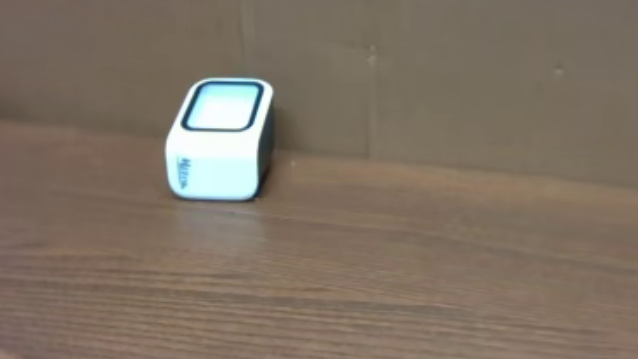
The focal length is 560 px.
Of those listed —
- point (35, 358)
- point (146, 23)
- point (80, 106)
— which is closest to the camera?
point (35, 358)

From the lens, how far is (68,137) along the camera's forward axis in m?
0.739

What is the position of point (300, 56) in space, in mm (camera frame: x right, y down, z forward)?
(-18, -134, 635)

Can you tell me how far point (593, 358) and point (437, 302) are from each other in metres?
0.112

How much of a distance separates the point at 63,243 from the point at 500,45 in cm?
44.3

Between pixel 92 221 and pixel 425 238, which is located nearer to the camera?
pixel 425 238

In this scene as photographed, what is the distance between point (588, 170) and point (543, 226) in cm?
11.9

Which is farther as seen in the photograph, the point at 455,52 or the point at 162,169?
the point at 162,169

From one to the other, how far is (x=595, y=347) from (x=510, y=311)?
0.062 meters

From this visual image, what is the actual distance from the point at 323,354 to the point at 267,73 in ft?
1.256

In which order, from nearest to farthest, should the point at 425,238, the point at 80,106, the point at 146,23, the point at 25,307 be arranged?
the point at 25,307
the point at 425,238
the point at 146,23
the point at 80,106

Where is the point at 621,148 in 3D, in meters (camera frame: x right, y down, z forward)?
(0.308, -0.032, 0.548)

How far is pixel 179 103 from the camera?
71.7cm

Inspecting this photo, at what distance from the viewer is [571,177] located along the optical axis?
578 mm

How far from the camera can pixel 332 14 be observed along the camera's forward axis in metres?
0.603

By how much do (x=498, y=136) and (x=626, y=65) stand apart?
0.139 metres

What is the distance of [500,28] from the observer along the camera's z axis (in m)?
0.548

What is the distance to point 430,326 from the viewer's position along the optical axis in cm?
37.7

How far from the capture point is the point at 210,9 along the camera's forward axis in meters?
0.651

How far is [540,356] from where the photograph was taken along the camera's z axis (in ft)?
1.130

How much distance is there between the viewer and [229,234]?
0.502m

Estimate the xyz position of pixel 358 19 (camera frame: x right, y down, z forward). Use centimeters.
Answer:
(4.2, -16.4, 59.6)
